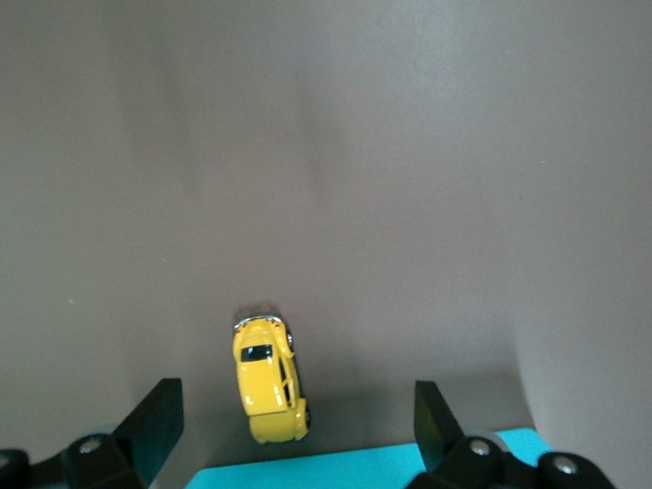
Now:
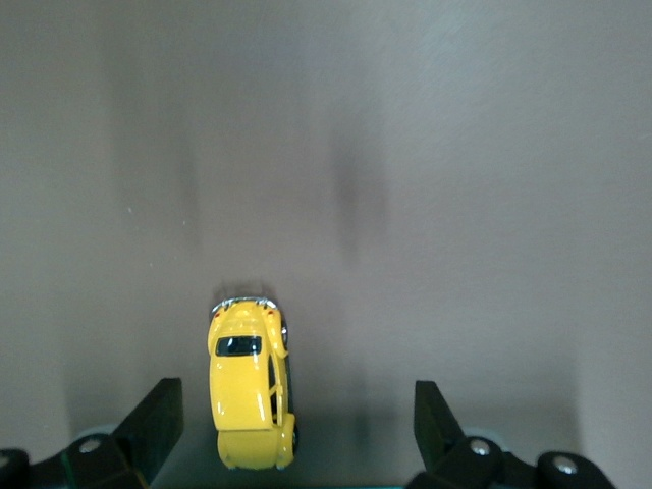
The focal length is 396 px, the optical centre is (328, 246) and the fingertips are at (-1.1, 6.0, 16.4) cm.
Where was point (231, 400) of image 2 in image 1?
[255, 393]
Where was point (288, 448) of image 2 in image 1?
[303, 424]
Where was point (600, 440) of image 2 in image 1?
[537, 398]
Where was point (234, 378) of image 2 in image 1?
[256, 376]
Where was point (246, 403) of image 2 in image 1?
[266, 394]
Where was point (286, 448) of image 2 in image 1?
[301, 424]
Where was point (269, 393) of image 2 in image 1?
[282, 385]
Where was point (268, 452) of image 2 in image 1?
[287, 429]
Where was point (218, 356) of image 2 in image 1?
[242, 361]
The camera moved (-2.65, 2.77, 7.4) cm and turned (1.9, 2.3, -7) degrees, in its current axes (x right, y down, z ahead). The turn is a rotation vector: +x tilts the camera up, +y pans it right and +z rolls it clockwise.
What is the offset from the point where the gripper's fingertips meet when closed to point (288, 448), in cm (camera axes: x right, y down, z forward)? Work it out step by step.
Same point in image 1: (303, 424)
Lens distortion: small
Corrected for the turn = (303, 424) rotated by (-1.9, -2.3, 7) degrees = (264, 435)
Disparity in x = 264 - 288 = -24 px
Pixels from centre = 264 - 328 = -64 px
Depth = (focal length * move right - pixels from centre * move ahead) / disparity = (396 * (-2.65) - (-64) * 7.4) / (-24) = (-1049.4 - (-473.6)) / (-24) = -575.8 / (-24) = 24.0 cm
Right of the camera ≈ -2.4 cm
Down from the camera ≈ 12.4 cm
From the fingertips = (right, down, depth) - fingertips = (-2.4, 12.4, 24.0) - (-1.1, 6.0, 16.4) = (-1.3, 6.4, 7.6) cm
If I closed now, would that point be between the fingertips? no
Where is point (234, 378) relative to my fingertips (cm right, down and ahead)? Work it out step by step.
Same point in image 1: (256, 376)
Lens distortion: small
Corrected for the turn = (256, 376) rotated by (-1.9, -2.3, 7) degrees = (222, 381)
Disparity in x = 222 - 234 = -12 px
Pixels from centre = 222 - 328 = -106 px
Depth = (focal length * move right - pixels from centre * move ahead) / disparity = (396 * (-2.65) - (-106) * 7.4) / (-12) = (-1049.4 - (-784.4)) / (-12) = -265 / (-12) = 22.1 cm
Right of the camera = (x - centre x) * depth / focal length = (234 - 328) * 22.1 / 396 = -5.2 cm
Down from the camera = (y - centre y) * depth / focal length = (378 - 246) * 22.1 / 396 = 7.4 cm
From the fingertips = (right, down, depth) - fingertips = (-5.2, 7.4, 22.1) - (-1.1, 6.0, 16.4) = (-4.1, 1.4, 5.7) cm
If I closed now, would that point be between the fingertips? no
